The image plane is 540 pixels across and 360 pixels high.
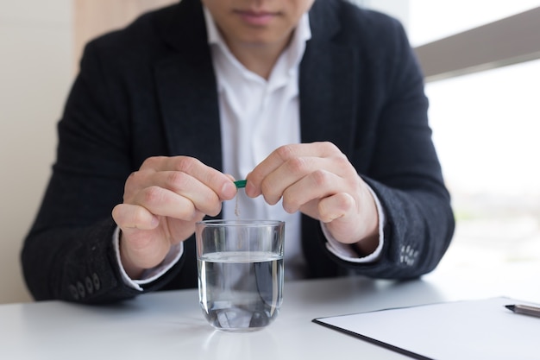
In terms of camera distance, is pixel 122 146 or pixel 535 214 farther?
pixel 535 214

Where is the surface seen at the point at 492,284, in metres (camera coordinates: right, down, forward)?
(0.36, 0.17, 0.96)

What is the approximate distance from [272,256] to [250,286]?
0.04m

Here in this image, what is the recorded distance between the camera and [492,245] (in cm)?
174

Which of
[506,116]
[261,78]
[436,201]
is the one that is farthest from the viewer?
[506,116]

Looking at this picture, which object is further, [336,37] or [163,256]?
[336,37]

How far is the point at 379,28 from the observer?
1233 mm

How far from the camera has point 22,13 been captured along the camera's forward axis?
1468 millimetres

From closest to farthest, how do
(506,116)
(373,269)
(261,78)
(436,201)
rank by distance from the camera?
(373,269), (436,201), (261,78), (506,116)

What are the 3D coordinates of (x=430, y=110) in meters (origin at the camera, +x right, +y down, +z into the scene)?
(0.33, -0.14, 1.20)

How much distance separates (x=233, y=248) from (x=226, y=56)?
2.11 ft

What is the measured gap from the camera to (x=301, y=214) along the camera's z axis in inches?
44.6

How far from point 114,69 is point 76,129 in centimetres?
14

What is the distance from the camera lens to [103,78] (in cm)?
114

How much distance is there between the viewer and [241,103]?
46.2 inches

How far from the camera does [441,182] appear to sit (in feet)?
3.45

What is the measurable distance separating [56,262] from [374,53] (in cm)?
72

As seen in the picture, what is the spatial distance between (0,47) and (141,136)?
0.57 m

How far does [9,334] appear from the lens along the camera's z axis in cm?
66

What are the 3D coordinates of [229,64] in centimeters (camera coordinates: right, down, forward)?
(-8, -23, 117)

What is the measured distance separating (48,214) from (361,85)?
25.4 inches

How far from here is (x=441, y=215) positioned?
0.96 metres

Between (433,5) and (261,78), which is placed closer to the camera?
(261,78)
